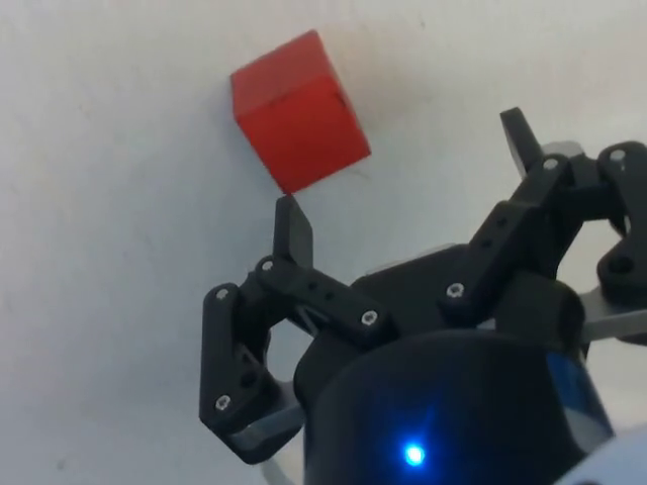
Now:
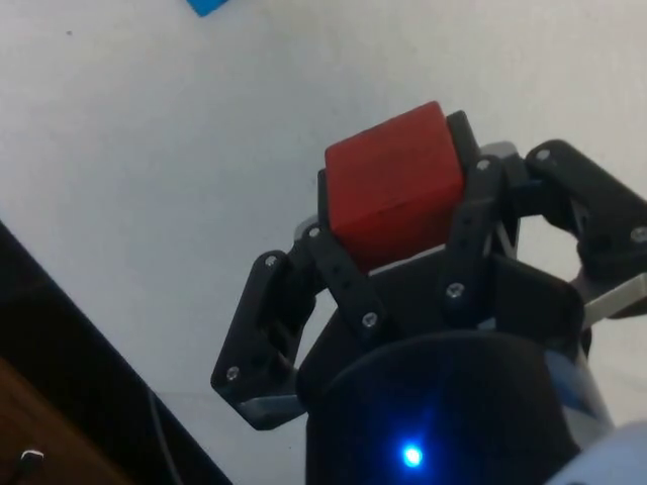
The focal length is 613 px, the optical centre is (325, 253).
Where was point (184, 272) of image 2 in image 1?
out of view
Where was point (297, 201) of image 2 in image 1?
out of view
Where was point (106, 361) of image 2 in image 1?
out of view
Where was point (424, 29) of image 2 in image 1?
out of view
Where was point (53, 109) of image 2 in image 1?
out of view
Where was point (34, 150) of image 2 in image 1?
out of view
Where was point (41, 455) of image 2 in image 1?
out of view
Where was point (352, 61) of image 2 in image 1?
out of view
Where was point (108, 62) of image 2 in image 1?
out of view
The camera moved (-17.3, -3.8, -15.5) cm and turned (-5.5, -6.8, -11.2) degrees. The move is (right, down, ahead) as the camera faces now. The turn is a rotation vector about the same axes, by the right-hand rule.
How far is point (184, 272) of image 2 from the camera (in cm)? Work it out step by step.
In image 1: out of view, so can't triangulate
Estimated depth ≈ 59.7 cm
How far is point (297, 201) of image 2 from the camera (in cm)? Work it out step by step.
In image 1: out of view, so can't triangulate
Estimated depth ≈ 52.2 cm
